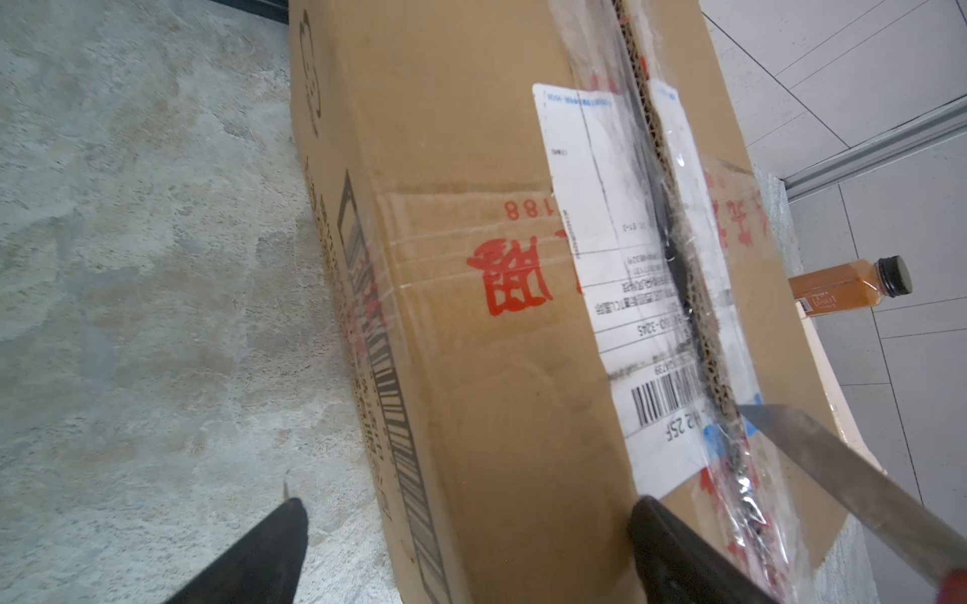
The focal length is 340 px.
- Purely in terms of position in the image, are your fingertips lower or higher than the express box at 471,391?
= lower
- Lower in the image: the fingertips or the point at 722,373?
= the fingertips
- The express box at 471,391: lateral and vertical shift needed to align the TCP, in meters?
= 0.002 to the right and 0.039 up
